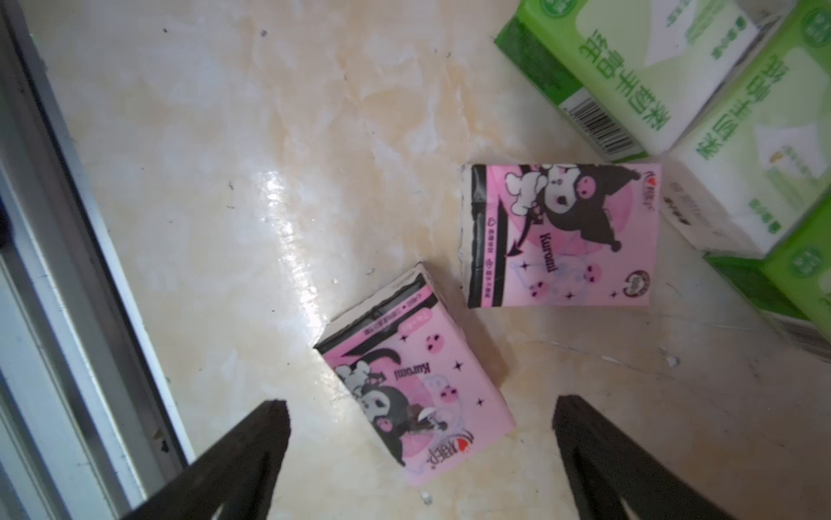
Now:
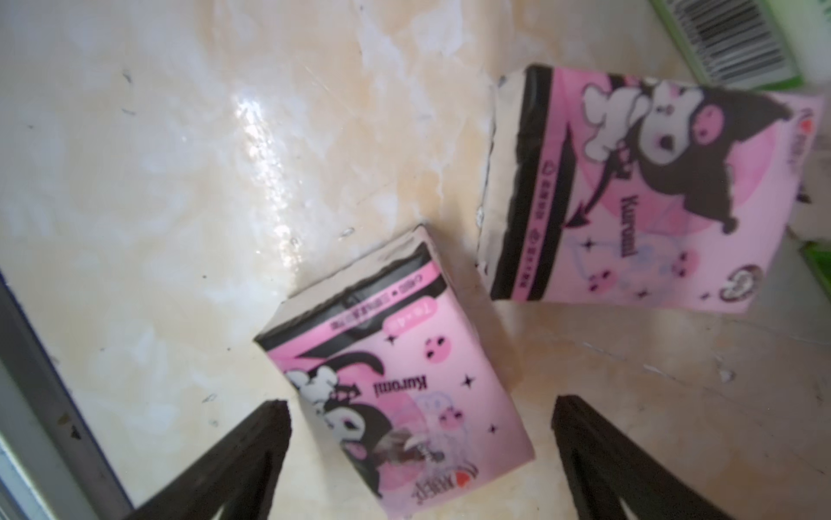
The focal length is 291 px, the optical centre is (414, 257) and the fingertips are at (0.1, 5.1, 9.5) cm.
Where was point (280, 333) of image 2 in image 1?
[331, 340]
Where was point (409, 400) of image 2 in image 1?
[419, 381]
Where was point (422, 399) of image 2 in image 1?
[427, 380]
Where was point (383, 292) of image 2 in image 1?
[397, 307]
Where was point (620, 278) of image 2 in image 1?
[550, 286]
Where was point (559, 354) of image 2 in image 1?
[533, 352]
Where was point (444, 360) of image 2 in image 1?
[440, 351]
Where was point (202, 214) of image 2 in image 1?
[273, 267]
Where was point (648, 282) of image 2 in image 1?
[570, 287]
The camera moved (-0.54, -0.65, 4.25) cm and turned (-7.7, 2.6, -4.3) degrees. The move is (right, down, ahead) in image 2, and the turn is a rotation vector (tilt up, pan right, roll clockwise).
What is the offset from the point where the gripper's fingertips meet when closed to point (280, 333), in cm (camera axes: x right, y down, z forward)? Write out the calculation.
In image 1: (331, 340)
Lens distortion: small
Without the rotation = (331, 340) rotated by (7.7, -2.6, 4.3) degrees = (315, 293)
Disparity in y = 293 - 333 = -40 px
Pixels from centre = 293 - 257 = 36 px
Depth = (focal length × move down - pixels from centre × move ahead) / disparity = (291 × (-0.65) - 36 × 4.25) / (-40) = (-189.15 - 153) / (-40) = -342.15 / (-40) = 8.6 cm
Right of the camera = (x - centre x) × depth / focal length = (280 - 414) × 8.6 / 291 = -4.0 cm
Down from the camera = (y - centre y) × depth / focal length = (333 - 257) × 8.6 / 291 = 2.2 cm
Offset = (right, down, depth) - fingertips = (-4.0, 2.2, 8.6) - (0.1, 5.1, 9.5) = (-4.1, -2.9, -0.9) cm
Between the fingers? no
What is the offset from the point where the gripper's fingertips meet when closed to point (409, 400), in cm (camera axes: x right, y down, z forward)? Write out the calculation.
In image 1: (419, 381)
Lens distortion: small
Without the rotation = (419, 381) rotated by (7.7, -2.6, 4.3) degrees = (398, 337)
Disparity in y = 337 - 400 = -63 px
Pixels from centre = 337 - 257 = 80 px
Depth = (focal length × move down - pixels from centre × move ahead) / disparity = (291 × (-0.65) - 80 × 4.25) / (-63) = (-189.15 - 340) / (-63) = -529.15 / (-63) = 8.4 cm
Right of the camera ≈ -0.2 cm
Down from the camera ≈ 3.9 cm
Offset = (right, down, depth) - fingertips = (-0.2, 3.9, 8.4) - (0.1, 5.1, 9.5) = (-0.3, -1.2, -1.1) cm
Between the fingers? maybe
